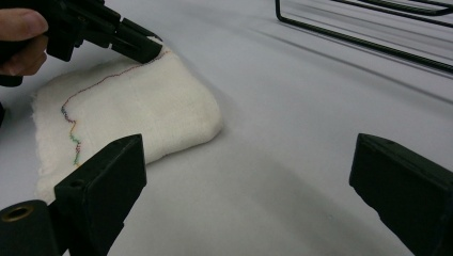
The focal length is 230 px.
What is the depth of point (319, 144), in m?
0.153
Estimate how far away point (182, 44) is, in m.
0.248
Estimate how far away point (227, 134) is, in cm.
17.2
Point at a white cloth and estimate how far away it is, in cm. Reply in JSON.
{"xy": [150, 100], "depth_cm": 19.5}
